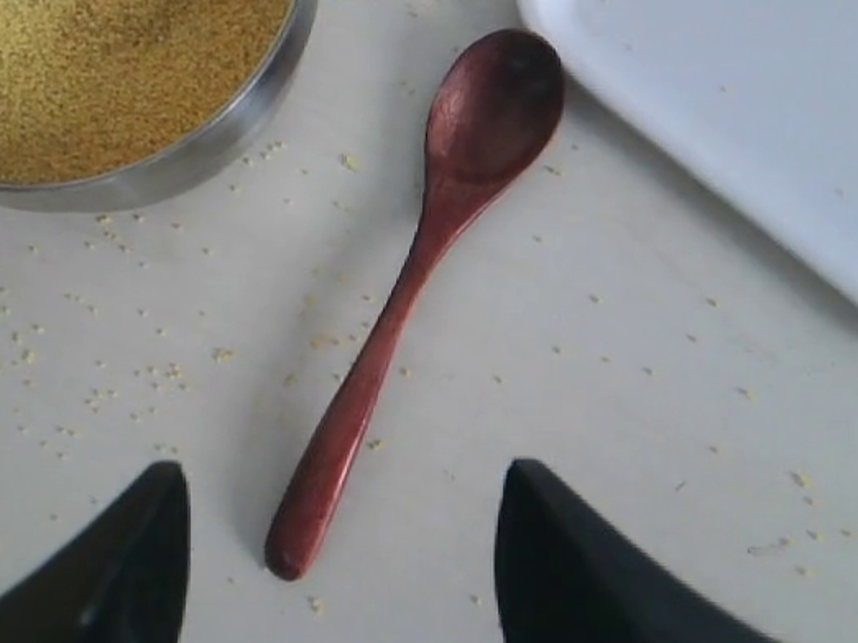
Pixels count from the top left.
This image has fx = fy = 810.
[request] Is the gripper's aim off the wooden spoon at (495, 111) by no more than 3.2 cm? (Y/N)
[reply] N.
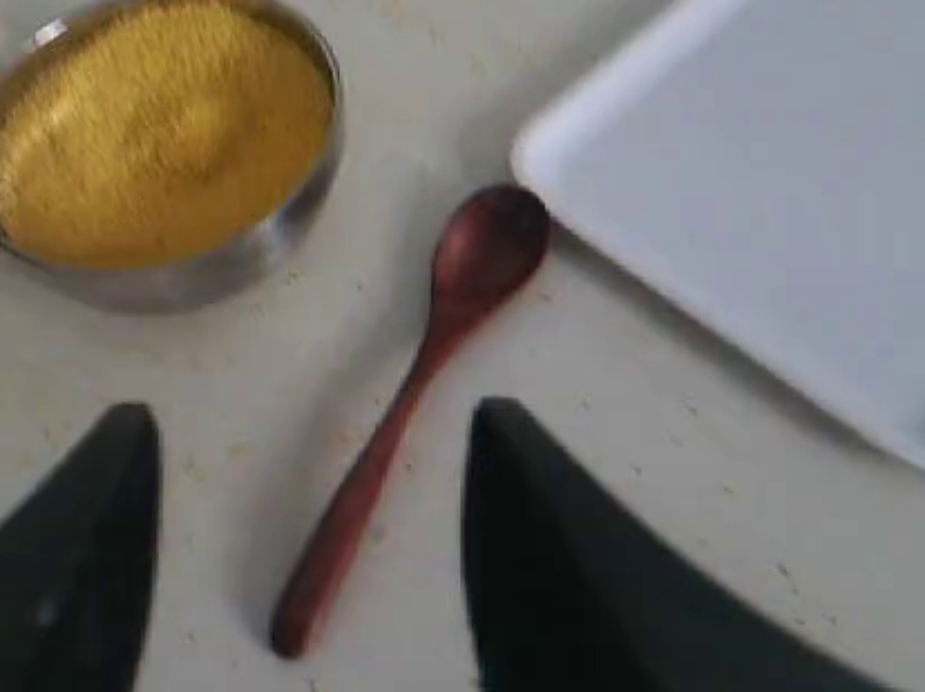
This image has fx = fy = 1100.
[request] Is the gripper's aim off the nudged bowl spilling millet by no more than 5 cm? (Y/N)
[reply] N.
